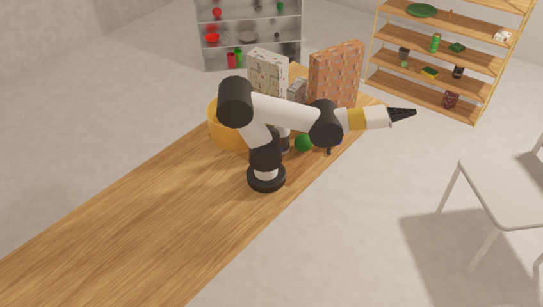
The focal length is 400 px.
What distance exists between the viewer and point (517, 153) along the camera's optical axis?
2037mm

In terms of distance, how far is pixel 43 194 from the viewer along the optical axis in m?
2.508

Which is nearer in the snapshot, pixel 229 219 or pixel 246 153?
pixel 229 219

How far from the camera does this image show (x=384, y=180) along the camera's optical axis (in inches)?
99.52

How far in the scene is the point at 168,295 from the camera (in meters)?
1.069

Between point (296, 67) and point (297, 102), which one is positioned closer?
point (297, 102)

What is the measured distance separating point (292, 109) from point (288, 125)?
1.88 inches

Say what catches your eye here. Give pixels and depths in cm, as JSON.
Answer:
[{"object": "ball", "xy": [303, 142], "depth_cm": 138.5}, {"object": "box", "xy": [336, 73], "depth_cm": 135.0}]

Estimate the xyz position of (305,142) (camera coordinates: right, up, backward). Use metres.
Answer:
(0.119, 0.037, -1.385)

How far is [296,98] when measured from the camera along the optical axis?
143.0cm

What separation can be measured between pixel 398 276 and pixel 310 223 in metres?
0.549

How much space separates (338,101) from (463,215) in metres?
1.363

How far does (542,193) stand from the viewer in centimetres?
185.7

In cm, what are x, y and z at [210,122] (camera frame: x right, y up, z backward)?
(-21.2, 10.9, -139.1)

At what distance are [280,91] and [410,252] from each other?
1234mm

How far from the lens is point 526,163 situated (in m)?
1.990

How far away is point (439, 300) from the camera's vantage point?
1980 millimetres

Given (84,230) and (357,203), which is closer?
(84,230)
